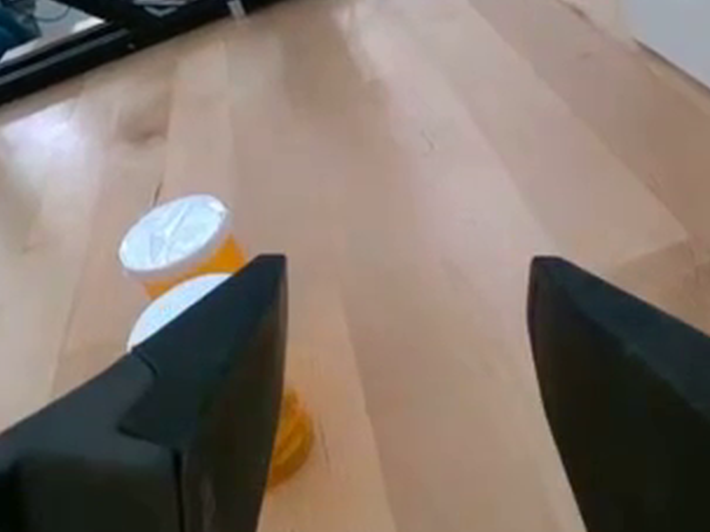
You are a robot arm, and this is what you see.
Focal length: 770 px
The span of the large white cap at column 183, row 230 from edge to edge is 4 centimeters.
